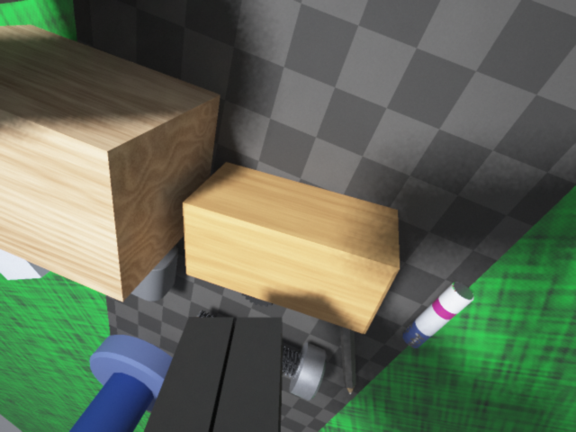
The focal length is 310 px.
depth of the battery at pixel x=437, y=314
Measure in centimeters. The battery at pixel x=437, y=314 sits about 14.7 cm away.
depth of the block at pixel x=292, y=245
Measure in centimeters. The block at pixel x=292, y=245 sits about 10.7 cm away.
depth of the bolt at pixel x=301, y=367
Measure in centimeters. The bolt at pixel x=301, y=367 sits about 18.1 cm away.
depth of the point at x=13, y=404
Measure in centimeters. The point at x=13, y=404 sits about 52.1 cm away.
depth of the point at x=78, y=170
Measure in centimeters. The point at x=78, y=170 sits about 8.3 cm away.
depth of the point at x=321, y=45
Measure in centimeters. The point at x=321, y=45 sits about 10.8 cm away.
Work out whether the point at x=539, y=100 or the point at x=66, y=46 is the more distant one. That's the point at x=66, y=46.
